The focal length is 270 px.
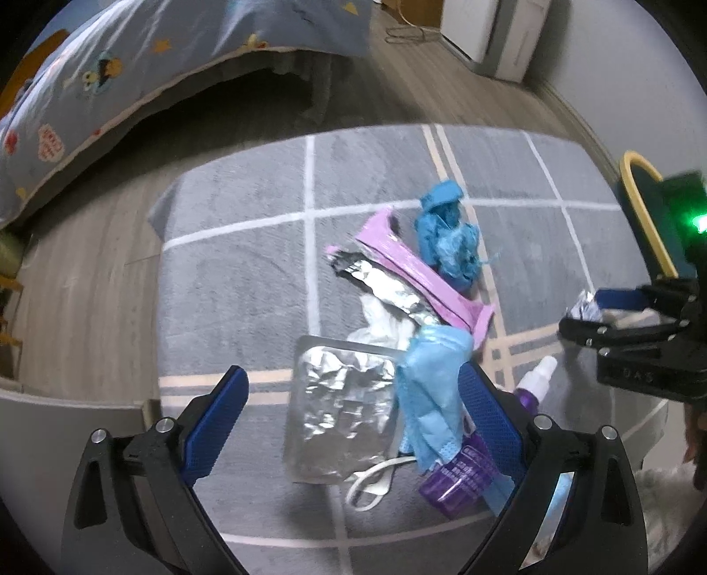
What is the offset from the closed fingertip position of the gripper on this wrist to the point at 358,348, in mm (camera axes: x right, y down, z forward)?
(3, -4, 17)

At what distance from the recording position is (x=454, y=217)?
17.1 centimetres

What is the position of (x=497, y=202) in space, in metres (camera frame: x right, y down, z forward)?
(0.127, -0.080, 0.207)

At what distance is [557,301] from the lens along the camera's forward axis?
0.587 feet

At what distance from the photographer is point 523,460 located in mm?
54

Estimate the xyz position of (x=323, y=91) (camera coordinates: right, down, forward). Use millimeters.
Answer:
(-72, -463, 499)

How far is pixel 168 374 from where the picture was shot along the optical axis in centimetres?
16.5

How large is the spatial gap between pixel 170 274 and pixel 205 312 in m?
0.054

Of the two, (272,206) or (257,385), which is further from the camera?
(272,206)

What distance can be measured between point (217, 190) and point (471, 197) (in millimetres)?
227

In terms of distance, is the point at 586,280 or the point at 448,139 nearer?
the point at 586,280

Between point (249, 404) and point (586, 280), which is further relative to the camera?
point (586, 280)

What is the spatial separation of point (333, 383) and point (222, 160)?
9.23 inches

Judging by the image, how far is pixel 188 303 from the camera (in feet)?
0.599

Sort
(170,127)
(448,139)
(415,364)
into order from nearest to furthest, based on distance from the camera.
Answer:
(415,364) < (448,139) < (170,127)

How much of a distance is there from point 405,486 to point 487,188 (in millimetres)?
247

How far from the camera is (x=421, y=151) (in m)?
0.225

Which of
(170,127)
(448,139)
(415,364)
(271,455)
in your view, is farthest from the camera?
(170,127)

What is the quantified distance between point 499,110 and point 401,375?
853 millimetres

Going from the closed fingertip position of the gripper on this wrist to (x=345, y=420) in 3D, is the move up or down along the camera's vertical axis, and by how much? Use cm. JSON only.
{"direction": "down", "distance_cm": 3.5}

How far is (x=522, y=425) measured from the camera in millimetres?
64

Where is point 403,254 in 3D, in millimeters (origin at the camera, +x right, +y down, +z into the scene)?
(29, -23, 161)

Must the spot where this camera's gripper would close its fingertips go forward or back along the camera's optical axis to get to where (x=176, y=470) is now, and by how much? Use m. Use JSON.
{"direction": "back", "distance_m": 0.084}

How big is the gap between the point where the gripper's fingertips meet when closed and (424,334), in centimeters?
4.2

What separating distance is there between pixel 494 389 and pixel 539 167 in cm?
26.5

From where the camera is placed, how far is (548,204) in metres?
0.207

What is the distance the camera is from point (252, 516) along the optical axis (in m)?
0.133
